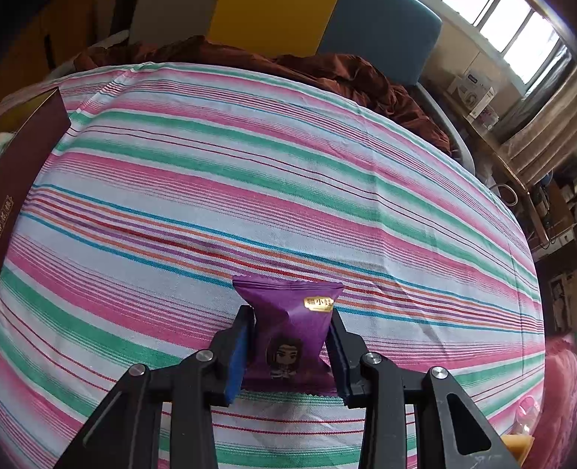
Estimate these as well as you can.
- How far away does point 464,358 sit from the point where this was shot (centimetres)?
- 13.9 centimetres or so.
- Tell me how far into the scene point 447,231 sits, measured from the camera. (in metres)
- Maybe 0.209 metres.
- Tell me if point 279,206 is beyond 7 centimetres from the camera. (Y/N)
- Y
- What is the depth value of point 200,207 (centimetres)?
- It's about 14.0 centimetres away.
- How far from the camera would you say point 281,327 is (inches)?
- 3.5 inches or so.
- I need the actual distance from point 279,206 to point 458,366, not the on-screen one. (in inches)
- I'd say 8.1 inches.
